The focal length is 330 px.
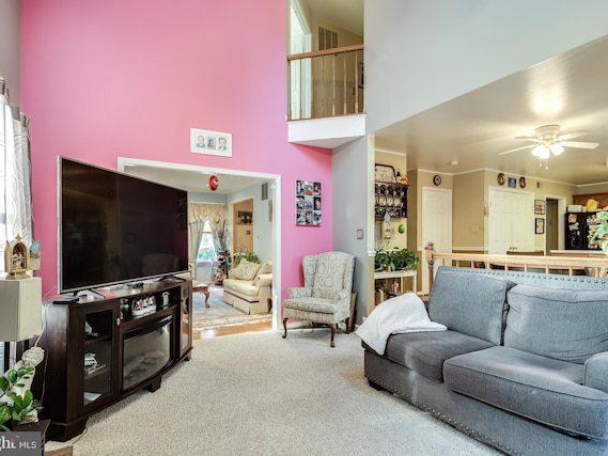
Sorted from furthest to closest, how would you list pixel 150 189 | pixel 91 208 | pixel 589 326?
pixel 150 189, pixel 91 208, pixel 589 326

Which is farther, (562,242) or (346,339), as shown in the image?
(562,242)

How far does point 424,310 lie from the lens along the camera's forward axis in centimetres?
278

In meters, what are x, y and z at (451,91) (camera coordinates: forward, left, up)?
(3.12, -1.42, 1.32)

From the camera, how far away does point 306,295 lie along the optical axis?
4.32 meters

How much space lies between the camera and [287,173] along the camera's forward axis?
4652 millimetres

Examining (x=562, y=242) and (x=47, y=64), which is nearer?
(x=47, y=64)

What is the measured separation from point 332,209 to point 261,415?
324cm

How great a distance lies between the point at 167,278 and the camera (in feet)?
10.9

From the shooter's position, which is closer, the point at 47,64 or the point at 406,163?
the point at 47,64

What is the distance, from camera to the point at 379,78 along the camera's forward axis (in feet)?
13.3

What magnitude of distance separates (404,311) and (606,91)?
2.79m

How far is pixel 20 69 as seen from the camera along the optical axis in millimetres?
3145

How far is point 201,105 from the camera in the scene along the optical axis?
13.3 feet

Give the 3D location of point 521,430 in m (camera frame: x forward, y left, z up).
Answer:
(1.70, -1.15, -1.07)

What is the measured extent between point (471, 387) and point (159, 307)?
2.44 m

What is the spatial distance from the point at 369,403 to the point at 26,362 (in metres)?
2.10

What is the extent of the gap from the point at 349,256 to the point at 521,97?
99.8 inches

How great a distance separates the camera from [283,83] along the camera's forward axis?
464 cm

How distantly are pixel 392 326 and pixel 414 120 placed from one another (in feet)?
7.80

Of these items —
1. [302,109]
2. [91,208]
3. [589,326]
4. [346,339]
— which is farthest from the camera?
[302,109]

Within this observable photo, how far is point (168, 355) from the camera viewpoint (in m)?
3.01

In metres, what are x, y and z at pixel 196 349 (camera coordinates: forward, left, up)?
(3.71, 1.22, -1.38)
